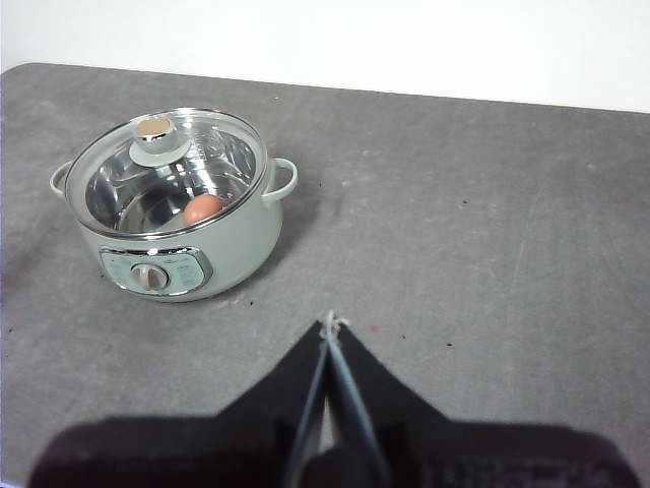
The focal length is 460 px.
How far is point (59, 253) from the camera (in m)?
0.643
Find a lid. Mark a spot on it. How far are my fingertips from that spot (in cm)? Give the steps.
Where the fingertips would meet: at (332, 331), depth ~ 13.4 cm
Lid: at (132, 183), depth ~ 59.5 cm
Forward = object depth - fingertip depth = 59.5 - 13.4 = 46.1 cm
Right of the fingertips ~ -25.9 cm
Down from the fingertips ~ -10.2 cm
Distance = sqrt(forward**2 + right**2 + down**2) = sqrt(46.1**2 + (-25.9)**2 + (-10.2)**2) = 53.9 cm
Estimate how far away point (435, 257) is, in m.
0.606
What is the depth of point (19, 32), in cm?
96.4
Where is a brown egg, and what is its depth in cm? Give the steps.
Pixel: (204, 205)
Edges: (182, 217), (219, 198)
Size in pixels = sqrt((219 - 182)**2 + (217 - 198)**2) = 42 px
Physical size ~ 5.2 cm
Depth = focal length * physical size / size in pixels = 460 * 5.2 / 42 = 57.0 cm
